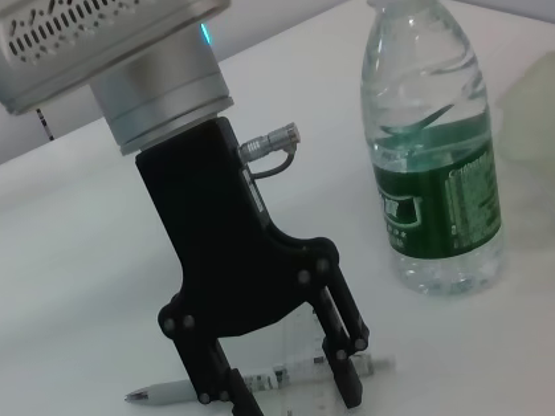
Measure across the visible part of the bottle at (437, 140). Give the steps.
Real size ~ 5.8 cm
Edge pixels: (369, 148), (491, 135)
Size in pixels = sqrt((491 - 369)**2 + (148 - 135)**2) = 123 px
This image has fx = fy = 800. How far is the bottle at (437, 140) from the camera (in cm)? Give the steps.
Distance from the camera = focal length * real size / size in pixels = 800 * 5.8 / 123 = 37.7 cm
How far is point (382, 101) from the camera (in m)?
0.385
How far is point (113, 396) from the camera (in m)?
0.468
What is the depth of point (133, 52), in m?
0.287
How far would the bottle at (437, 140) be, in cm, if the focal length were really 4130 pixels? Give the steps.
Distance from the camera = focal length * real size / size in pixels = 4130 * 5.8 / 123 = 194.7 cm
